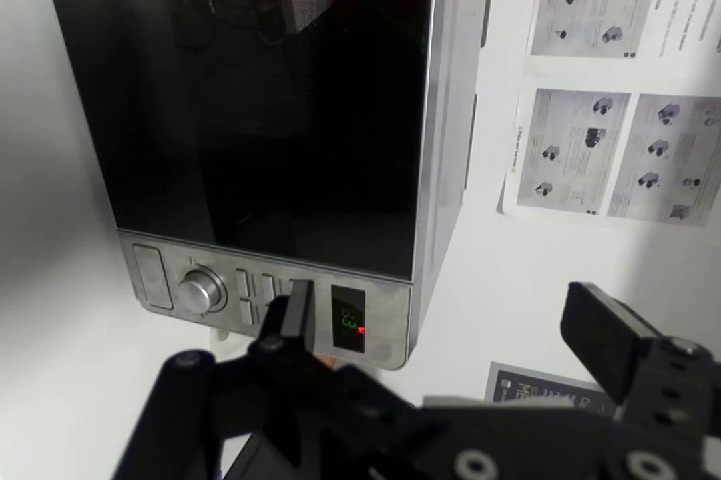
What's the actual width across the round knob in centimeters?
3.0 centimeters
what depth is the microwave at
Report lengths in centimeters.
27.9 centimeters
